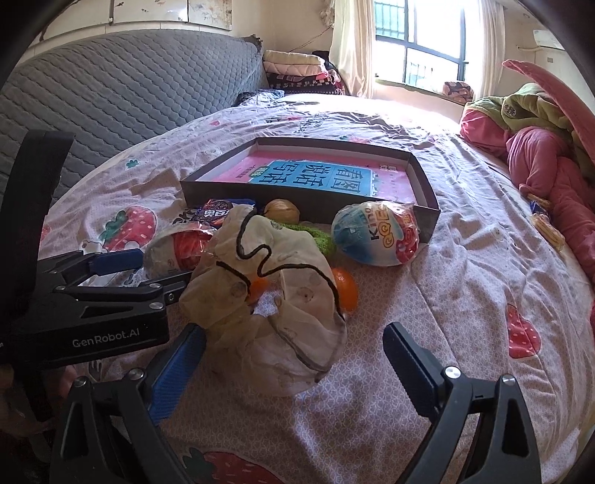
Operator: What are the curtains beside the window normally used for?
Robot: Blocking light and giving privacy
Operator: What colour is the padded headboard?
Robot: The padded headboard is grey.
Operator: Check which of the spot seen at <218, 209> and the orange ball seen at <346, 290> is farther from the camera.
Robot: the spot seen at <218, 209>
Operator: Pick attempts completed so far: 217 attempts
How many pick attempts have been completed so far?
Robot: So far, 217 attempts have been completed.
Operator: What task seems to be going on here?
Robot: Handling small items on a bed
